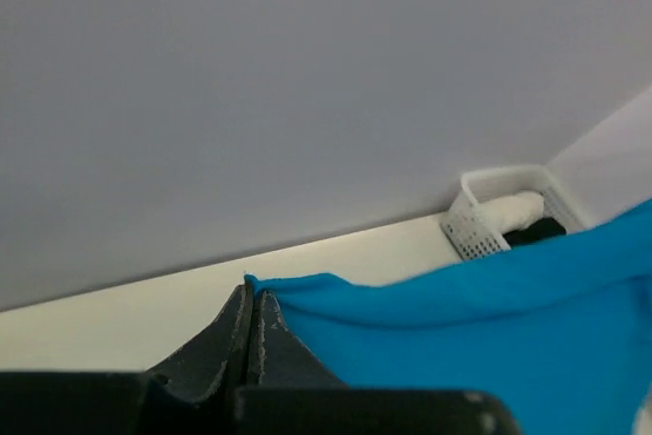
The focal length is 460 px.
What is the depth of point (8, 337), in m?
0.445
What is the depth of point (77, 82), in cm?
25.9
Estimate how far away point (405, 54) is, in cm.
38.0
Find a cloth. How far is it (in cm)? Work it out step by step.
Pixel: (515, 211)
Edge pixels: (509, 196), (518, 229)
Apparent size = sqrt((518 - 509)^2 + (229 - 196)^2) = 34 px
Actual size ≈ 6.9 cm
Distance = focal length * actual size / apparent size = 460 * 6.9 / 34 = 93.4 cm
